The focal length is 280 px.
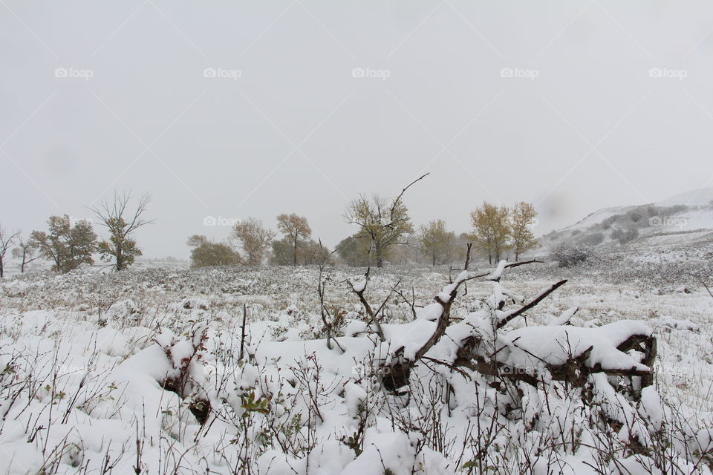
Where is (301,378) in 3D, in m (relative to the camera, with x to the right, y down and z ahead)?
(-0.58, 1.47, 2.92)

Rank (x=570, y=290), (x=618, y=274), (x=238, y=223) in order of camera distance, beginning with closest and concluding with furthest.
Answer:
(x=570, y=290), (x=618, y=274), (x=238, y=223)

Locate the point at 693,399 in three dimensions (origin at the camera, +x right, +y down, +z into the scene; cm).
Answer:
(382, 184, 318)

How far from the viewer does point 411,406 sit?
2801 millimetres

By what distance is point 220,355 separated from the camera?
3857mm

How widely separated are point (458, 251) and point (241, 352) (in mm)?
55863

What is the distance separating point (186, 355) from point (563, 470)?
3085 mm

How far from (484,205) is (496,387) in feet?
140

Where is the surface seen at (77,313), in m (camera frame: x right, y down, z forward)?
(-6.35, 1.73, 6.38)

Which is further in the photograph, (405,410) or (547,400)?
(405,410)

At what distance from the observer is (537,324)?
267 inches

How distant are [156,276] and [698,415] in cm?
2123

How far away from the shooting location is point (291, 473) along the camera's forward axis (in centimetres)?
149

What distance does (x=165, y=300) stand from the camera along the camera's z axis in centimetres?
931

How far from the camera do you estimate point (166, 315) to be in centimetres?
688

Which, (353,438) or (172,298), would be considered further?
(172,298)

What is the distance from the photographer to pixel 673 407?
8.29 ft

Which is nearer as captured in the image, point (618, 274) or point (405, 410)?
point (405, 410)

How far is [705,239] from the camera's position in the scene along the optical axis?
29453 millimetres

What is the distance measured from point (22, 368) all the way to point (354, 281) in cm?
1404

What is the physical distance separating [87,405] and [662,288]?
18575mm

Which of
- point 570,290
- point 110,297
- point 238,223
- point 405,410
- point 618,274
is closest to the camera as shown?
point 405,410

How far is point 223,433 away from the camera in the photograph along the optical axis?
216 cm
